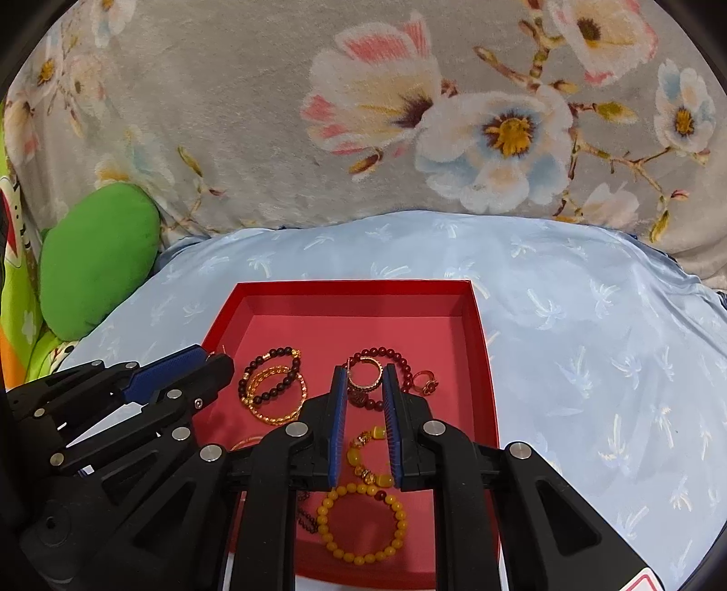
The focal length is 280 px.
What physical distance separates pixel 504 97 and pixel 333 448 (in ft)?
1.187

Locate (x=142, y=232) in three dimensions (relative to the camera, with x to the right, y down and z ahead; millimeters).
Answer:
(-433, -143, 408)

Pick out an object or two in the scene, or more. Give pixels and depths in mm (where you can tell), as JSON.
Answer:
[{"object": "light blue pillow", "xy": [590, 364], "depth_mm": 207}, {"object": "gold ring", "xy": [425, 382]}, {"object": "yellow bead bracelet", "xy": [364, 523]}, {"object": "gold hoop earring", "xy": [365, 374]}, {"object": "dark bead bracelet", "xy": [272, 374]}, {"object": "gold chain bangle", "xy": [291, 400]}]

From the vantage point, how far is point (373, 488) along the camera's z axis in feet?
0.550

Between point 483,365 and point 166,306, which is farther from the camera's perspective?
point 166,306

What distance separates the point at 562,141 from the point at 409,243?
0.839 feet

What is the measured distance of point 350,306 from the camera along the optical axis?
0.283 meters

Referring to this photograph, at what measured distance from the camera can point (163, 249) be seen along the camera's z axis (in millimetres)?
503

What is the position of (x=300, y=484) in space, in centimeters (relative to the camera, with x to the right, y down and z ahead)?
(-1.8, 4.9, 6.4)

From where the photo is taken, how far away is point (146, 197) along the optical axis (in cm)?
42.6

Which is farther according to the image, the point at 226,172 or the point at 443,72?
the point at 226,172

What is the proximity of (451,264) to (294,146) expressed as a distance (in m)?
0.260

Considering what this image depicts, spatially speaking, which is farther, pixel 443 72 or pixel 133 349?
pixel 133 349

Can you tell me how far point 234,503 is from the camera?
6.0 cm

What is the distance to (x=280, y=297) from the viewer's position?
286mm

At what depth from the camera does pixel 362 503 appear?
0.537ft

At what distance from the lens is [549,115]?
8.91 inches

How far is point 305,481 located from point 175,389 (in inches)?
2.79
